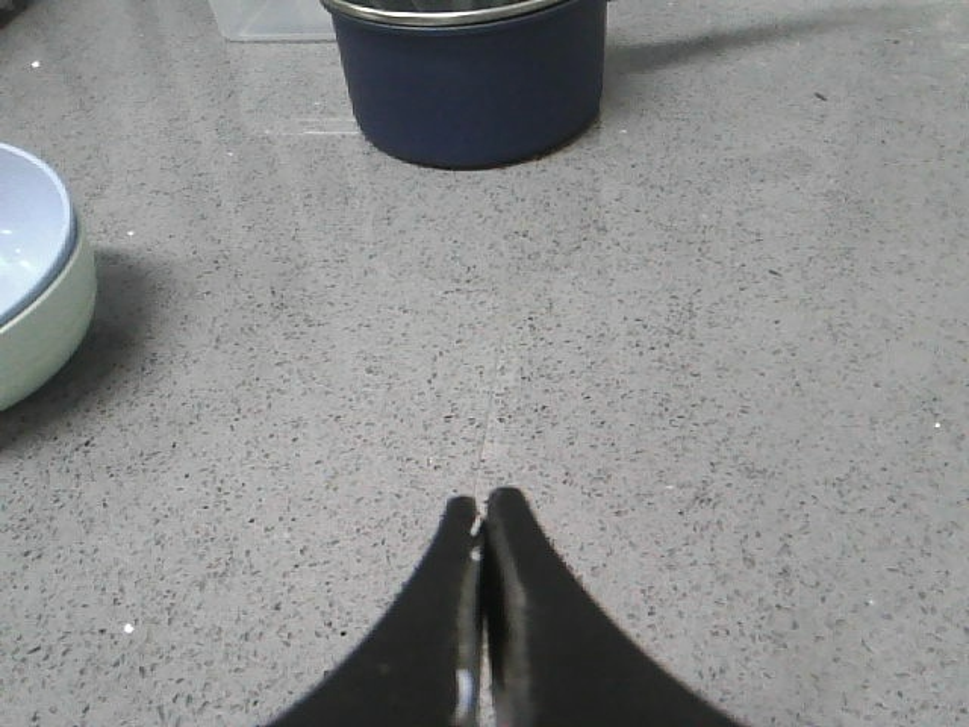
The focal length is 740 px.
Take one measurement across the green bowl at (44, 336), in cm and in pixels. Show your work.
True size ≈ 9.6 cm
Opposite edges: (49, 165), (49, 379)
Size in pixels = 379 − 165 = 214 px
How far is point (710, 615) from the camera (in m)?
0.240
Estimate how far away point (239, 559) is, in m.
0.268
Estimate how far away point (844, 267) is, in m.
0.350
